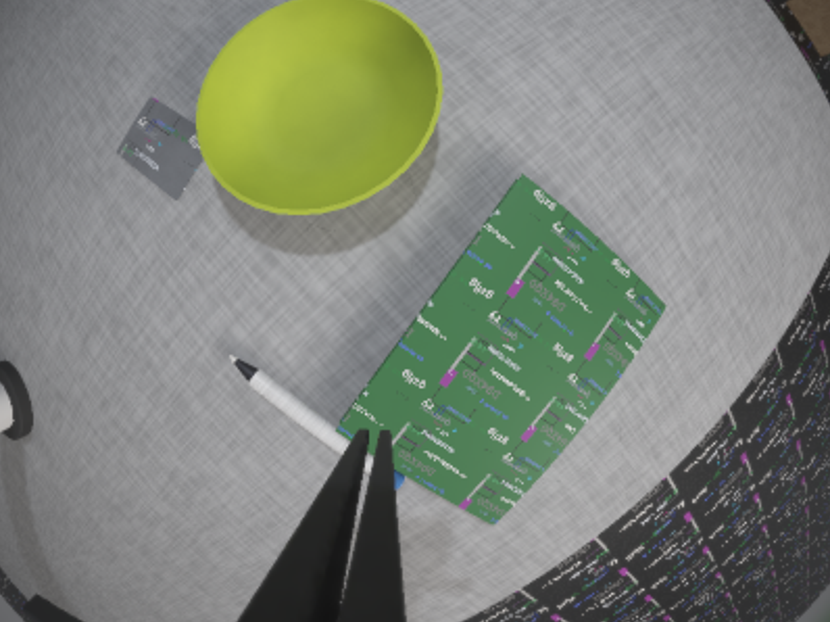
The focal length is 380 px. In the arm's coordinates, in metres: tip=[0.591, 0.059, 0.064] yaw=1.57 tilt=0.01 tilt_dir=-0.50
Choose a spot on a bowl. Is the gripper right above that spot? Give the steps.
Bowl: pixel (318, 103)
Going straight down, the gripper lands at: (387, 372)
Error right in the image ≈ -0.051 m
Error up in the image ≈ 0.175 m
Image right, in the arm's axes = (cos(yaw), sin(yaw)) = (cos(1.57), sin(1.57)) = (0.001, 1.000)
Image up, in the arm's axes = (-sin(yaw), cos(yaw)) = (-1.000, 0.001)
Move = error right × image right + error up × image up = -0.051 × (0.001, 1.000) + 0.175 × (-1.000, 0.001) = (-0.175, -0.051) m
Target = tip + move = (0.591, 0.059) + (-0.175, -0.051) = (0.416, 0.008) m
Length of the move = √((-0.175)² + (-0.051)²) = 0.182 m
Lined up (within 0.02 m)? 0.182 ≥ 0.02, so no
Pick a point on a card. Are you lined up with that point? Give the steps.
Card: pixel (163, 147)
Going straight down, the gripper lands at: (387, 372)
Error right in the image ≈ -0.175 m
Error up in the image ≈ 0.157 m
Image right, in the arm's axes = (cos(yaw), sin(yaw)) = (cos(1.57), sin(1.57)) = (0.001, 1.000)
Image up, in the arm's axes = (-sin(yaw), cos(yaw)) = (-1.000, 0.001)
Move = error right × image right + error up × image up = -0.175 × (0.001, 1.000) + 0.157 × (-1.000, 0.001) = (-0.157, -0.175) m
Target = tip + move = (0.591, 0.059) + (-0.157, -0.175) = (0.434, -0.116) m
Length of the move = √((-0.157)² + (-0.175)²) = 0.235 m
Lined up (within 0.02 m)? 0.235 ≥ 0.02, so no
